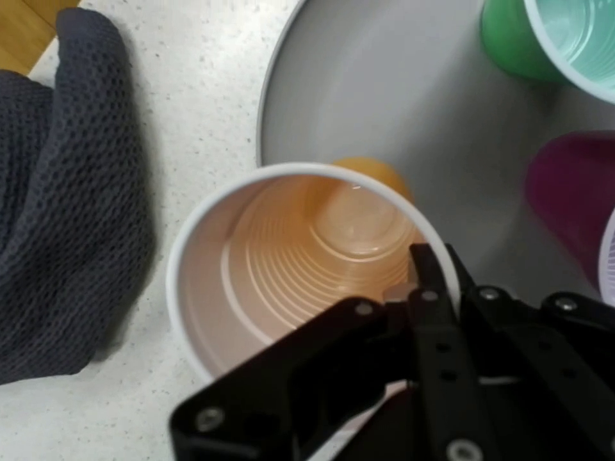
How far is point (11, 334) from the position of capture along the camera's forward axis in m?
0.276

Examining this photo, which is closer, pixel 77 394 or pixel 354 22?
pixel 354 22

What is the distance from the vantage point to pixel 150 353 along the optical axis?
13.10 inches

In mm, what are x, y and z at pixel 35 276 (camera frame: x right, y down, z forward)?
(-146, 25, 267)

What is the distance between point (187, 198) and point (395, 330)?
0.208 meters

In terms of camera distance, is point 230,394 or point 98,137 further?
point 98,137

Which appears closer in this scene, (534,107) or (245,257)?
(245,257)

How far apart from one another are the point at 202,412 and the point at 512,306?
0.079 meters

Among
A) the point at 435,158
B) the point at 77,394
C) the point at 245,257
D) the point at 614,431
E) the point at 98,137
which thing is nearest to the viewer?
the point at 614,431

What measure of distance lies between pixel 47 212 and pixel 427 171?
0.204 metres

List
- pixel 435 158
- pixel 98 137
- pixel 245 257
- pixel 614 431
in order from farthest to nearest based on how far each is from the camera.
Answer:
1. pixel 435 158
2. pixel 98 137
3. pixel 245 257
4. pixel 614 431

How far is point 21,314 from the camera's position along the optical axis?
0.896 ft

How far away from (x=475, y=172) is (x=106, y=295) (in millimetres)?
230

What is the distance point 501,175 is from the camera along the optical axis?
26.9 cm

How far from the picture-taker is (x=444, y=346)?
0.308 ft

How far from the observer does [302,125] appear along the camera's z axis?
0.270 meters

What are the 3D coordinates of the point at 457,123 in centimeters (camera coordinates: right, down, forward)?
(8.7, -6.2, 26.3)

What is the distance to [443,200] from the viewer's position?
0.277 m

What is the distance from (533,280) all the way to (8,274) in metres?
0.296

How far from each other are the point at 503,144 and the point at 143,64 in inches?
8.38

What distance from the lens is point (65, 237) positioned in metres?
0.258

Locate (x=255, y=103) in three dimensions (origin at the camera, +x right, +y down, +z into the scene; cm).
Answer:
(-3.0, -7.4, 27.5)

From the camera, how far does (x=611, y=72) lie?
0.637 ft
